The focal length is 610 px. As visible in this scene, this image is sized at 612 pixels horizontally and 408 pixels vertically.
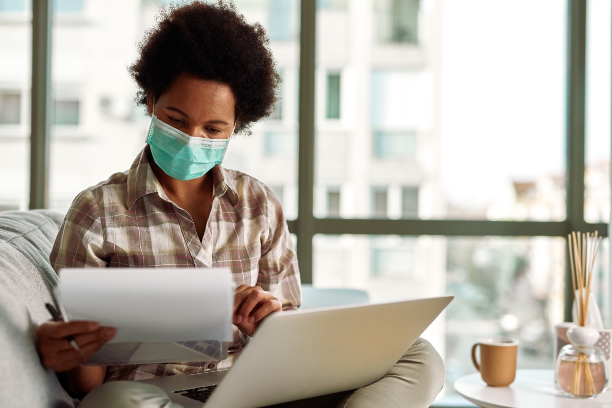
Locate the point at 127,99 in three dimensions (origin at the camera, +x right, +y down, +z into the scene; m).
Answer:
(-0.74, -0.43, 2.53)

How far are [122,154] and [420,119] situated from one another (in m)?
1.25

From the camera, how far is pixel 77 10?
8.32 feet

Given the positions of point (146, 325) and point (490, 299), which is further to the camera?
point (490, 299)

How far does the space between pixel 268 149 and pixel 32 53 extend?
1.03 m

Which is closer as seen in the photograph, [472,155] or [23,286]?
[23,286]

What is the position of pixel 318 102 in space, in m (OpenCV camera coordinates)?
(0.05, -0.42, 2.51)

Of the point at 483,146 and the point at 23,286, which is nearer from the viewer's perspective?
the point at 23,286

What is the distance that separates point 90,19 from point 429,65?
1.43m

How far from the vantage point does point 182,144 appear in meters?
1.32

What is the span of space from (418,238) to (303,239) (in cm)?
48

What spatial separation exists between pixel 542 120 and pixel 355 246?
93 centimetres

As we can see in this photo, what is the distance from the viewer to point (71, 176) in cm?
255

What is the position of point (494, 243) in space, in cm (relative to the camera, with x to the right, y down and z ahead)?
(77, 16, 249)

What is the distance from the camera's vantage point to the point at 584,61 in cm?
240

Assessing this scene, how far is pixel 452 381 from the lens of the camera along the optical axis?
2547 mm

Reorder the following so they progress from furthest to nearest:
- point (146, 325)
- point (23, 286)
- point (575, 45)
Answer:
point (575, 45), point (23, 286), point (146, 325)

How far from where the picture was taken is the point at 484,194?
2510 millimetres

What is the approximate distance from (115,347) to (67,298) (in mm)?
169

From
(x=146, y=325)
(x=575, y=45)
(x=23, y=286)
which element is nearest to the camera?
(x=146, y=325)

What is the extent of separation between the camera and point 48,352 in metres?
0.99

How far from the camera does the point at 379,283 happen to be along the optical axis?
101 inches

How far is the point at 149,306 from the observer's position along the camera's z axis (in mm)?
877
